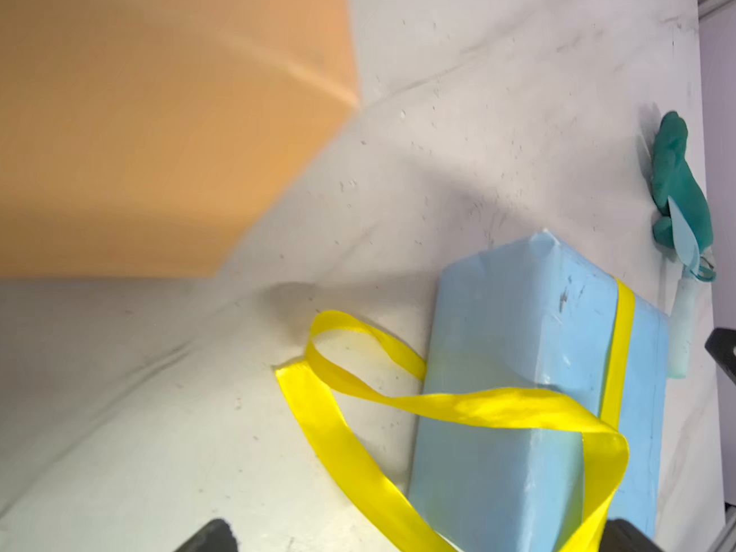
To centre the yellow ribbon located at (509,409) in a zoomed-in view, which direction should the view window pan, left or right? right
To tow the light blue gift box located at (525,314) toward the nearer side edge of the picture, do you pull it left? no
